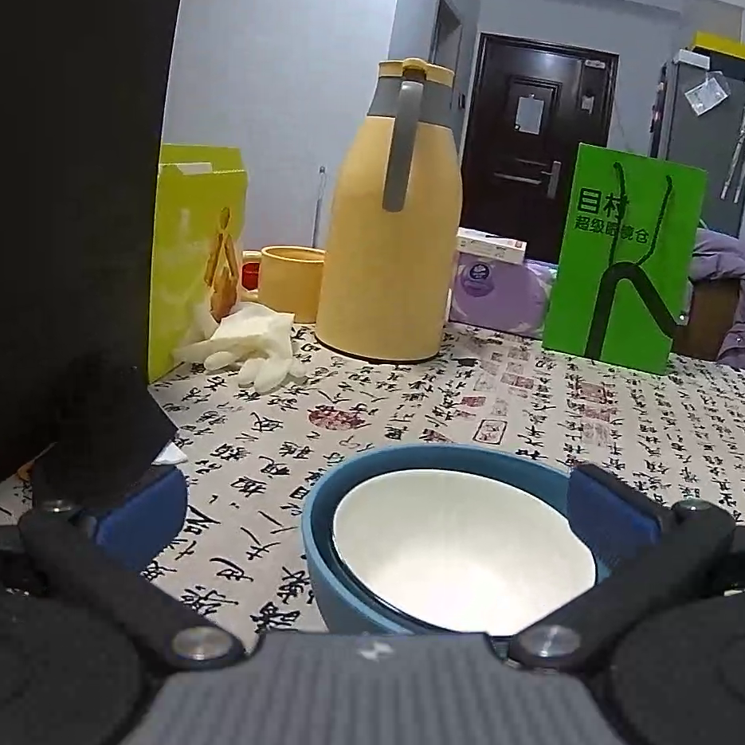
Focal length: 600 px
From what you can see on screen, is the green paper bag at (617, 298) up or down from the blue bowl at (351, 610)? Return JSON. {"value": "up"}
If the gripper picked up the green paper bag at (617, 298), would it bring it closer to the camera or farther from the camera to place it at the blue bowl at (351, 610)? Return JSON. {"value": "closer"}
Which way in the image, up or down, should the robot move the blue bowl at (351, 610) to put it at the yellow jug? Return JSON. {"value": "up"}
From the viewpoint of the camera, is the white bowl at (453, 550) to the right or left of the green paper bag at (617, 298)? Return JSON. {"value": "left"}
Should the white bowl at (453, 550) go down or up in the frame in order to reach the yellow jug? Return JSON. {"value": "up"}
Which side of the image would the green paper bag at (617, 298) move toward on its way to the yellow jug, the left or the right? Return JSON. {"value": "left"}
